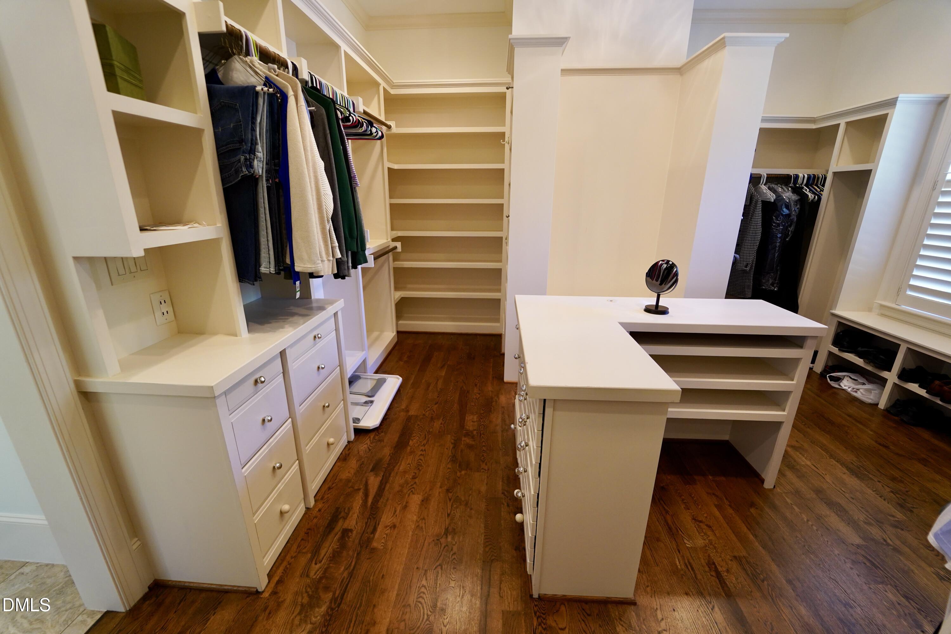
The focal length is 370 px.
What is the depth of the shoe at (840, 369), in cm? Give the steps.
Edge pixels: (819, 375), (855, 370)
Actual size across the view ≈ 30.7 cm
Apparent size = √((855 − 819)² + (375 − 370)²) = 36 px
Depth = focal length × actual size ÷ apparent size = 370 × 30.7 ÷ 36 = 315.5 cm
